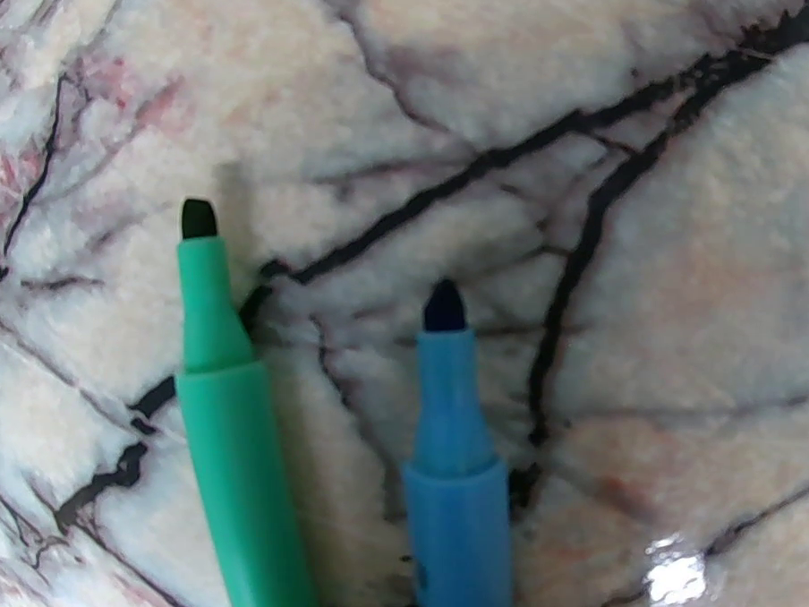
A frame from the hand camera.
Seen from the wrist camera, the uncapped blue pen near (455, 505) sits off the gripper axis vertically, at 1.0 inches up.
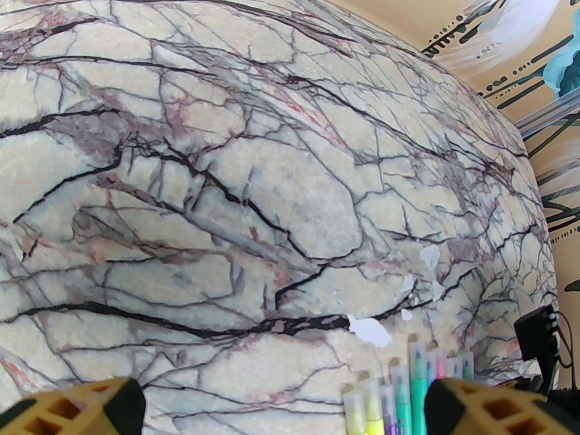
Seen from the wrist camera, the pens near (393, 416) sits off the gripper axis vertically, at 6.0 inches down.
